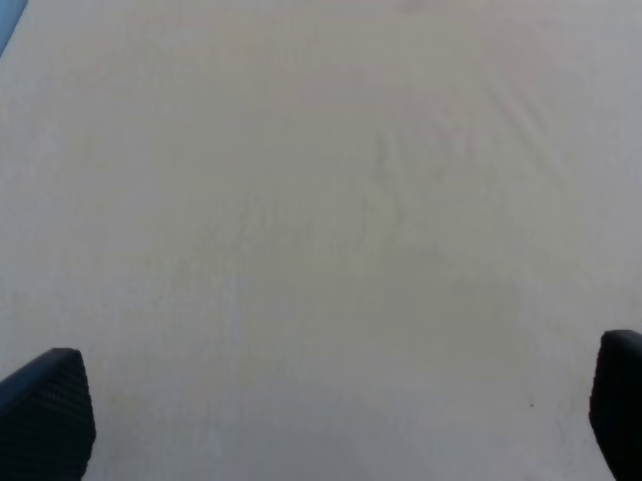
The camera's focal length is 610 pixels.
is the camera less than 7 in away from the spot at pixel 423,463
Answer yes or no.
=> No.
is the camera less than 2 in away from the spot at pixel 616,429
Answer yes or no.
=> No.
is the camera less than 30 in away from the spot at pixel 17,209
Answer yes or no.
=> Yes.
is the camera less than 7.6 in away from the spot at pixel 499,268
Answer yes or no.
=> No.
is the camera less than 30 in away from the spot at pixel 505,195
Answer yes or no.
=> Yes.
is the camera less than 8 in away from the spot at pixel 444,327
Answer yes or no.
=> No.
